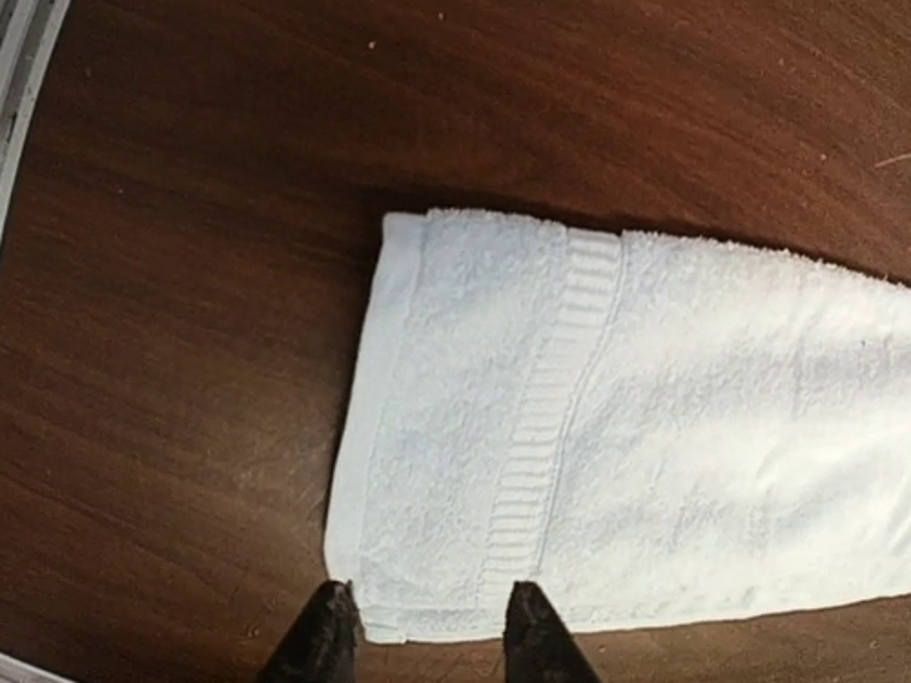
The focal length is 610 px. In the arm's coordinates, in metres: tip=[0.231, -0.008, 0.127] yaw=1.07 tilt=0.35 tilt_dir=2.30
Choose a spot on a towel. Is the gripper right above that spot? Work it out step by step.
Towel: pixel (664, 428)
Going straight down, the gripper lands at: (386, 413)
Offset right in the image ≈ 0.108 m
Offset up in the image ≈ -0.012 m
Image right, in the arm's axes = (cos(yaw), sin(yaw)) = (cos(1.07), sin(1.07)) = (0.480, 0.877)
Image up, in the arm's axes = (-sin(yaw), cos(yaw)) = (-0.877, 0.480)
Move = offset right * image right + offset up * image up = 0.108 * (0.480, 0.877) + (-0.012) * (-0.877, 0.480) = (0.062, 0.089) m
Target = tip + move = (0.231, -0.008) + (0.062, 0.089) = (0.293, 0.081) m
Length of the move = sqrt(0.062^2 + 0.089^2) = 0.108 m
Lined up (within 0.02 m)? 0.108 >= 0.02, so no
